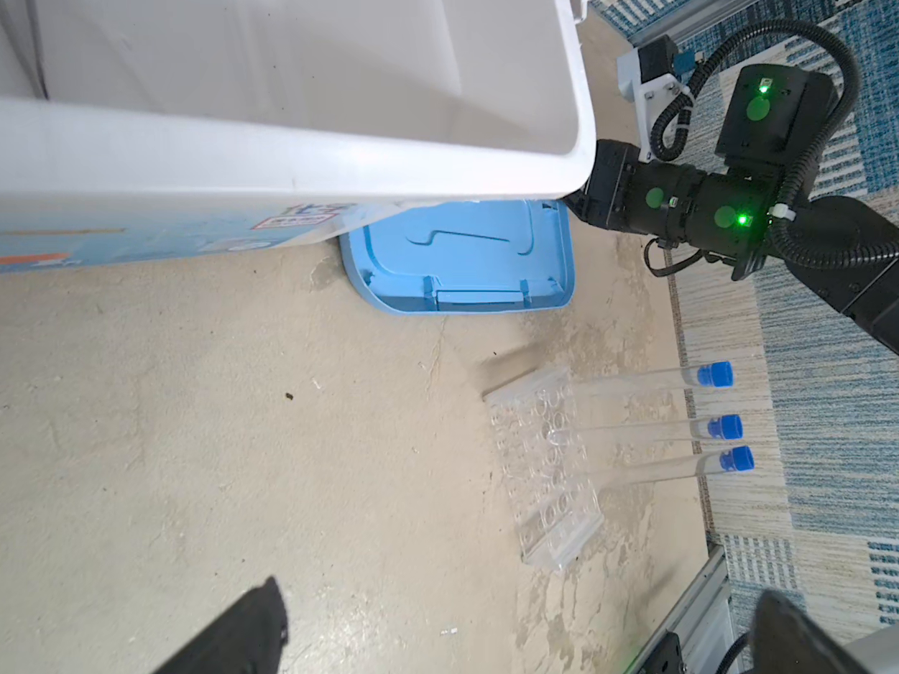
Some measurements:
Question for the scene: gripper goes 20 cm ahead in its facing direction — is the lid at (466, 256) still beyond it? Answer: yes
Operator question: is the lid at (466, 256) to the gripper's left in this view? Answer: yes
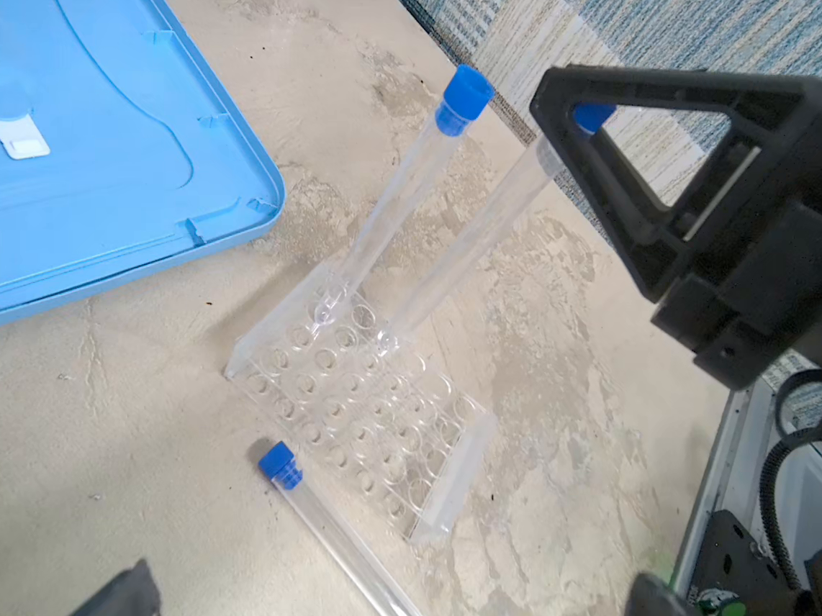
Question for the scene: gripper goes 30 cm ahead in its facing direction — is the blue cap at (468, 95) still beyond it? Answer: no
Operator question: is the blue cap at (468, 95) to the gripper's left in this view? Answer: no
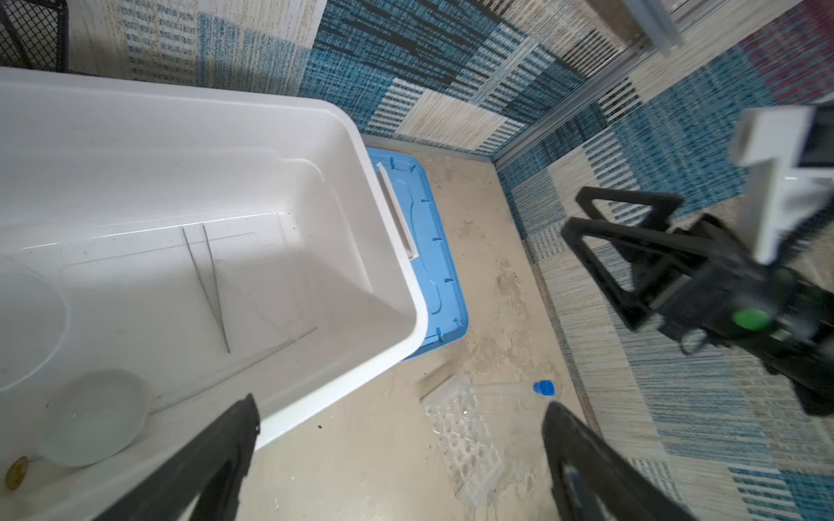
Question for the scene: gripper goes 7 cm ahead in its facing direction — is the translucent white plastic box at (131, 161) still beyond it? Answer: yes
Operator question: is the translucent white plastic box to the gripper's left in this view? Answer: yes
